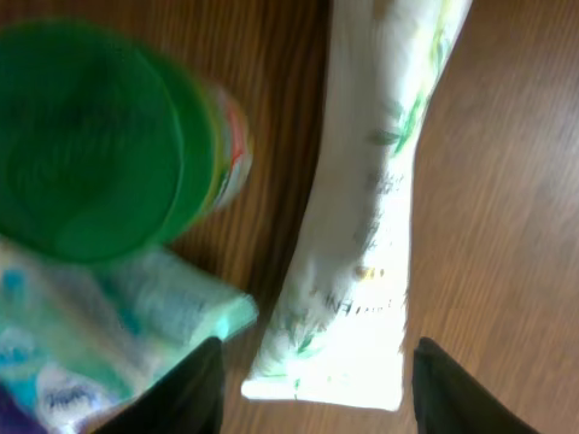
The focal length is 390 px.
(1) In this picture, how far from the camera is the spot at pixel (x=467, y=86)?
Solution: About 16.4cm from the camera.
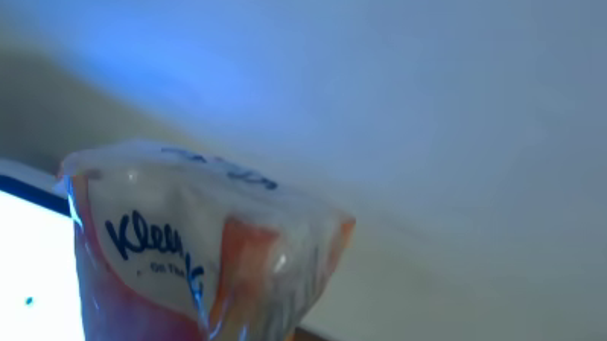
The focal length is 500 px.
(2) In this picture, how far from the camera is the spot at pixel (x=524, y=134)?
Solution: About 18.3cm from the camera.
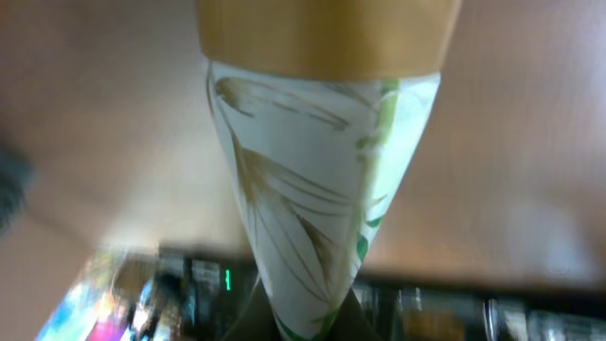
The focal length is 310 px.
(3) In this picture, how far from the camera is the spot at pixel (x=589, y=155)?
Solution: About 16.2cm from the camera.
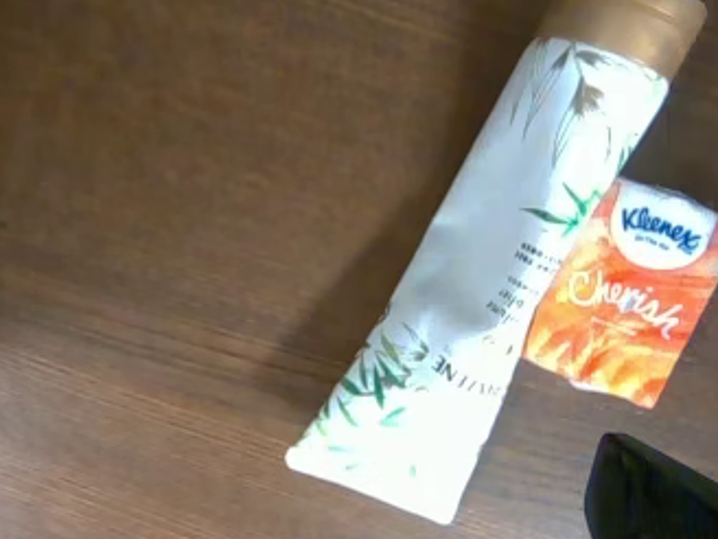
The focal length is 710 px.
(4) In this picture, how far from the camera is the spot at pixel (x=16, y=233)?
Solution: About 28.4cm from the camera.
